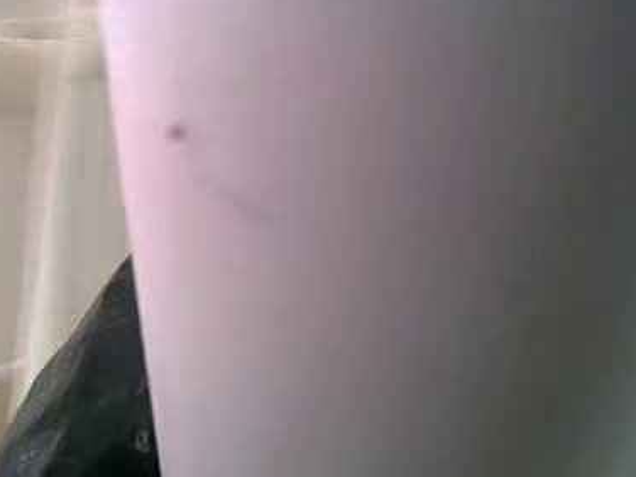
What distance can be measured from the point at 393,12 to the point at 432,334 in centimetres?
2.6

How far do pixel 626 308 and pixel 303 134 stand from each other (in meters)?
0.029

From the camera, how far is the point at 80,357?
0.217 ft

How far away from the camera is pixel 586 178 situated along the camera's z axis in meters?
0.049

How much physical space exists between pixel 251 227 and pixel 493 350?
2.2 cm

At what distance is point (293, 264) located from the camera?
0.055 metres

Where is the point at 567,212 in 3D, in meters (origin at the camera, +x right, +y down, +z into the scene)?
(0.018, -0.002, 0.050)

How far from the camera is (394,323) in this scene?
0.056 metres

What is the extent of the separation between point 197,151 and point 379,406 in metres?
0.027

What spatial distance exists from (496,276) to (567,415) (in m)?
0.016

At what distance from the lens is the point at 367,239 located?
53mm

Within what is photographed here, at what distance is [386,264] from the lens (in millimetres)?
53

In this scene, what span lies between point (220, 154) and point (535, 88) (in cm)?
2.4

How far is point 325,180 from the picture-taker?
0.051 metres

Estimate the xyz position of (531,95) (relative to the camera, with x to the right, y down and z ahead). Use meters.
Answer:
(0.014, -0.010, 0.046)

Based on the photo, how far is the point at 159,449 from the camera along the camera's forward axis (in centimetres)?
6.4

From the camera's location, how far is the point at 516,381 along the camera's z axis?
5.7 centimetres

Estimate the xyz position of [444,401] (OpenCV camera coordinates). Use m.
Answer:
(0.010, 0.013, 0.059)
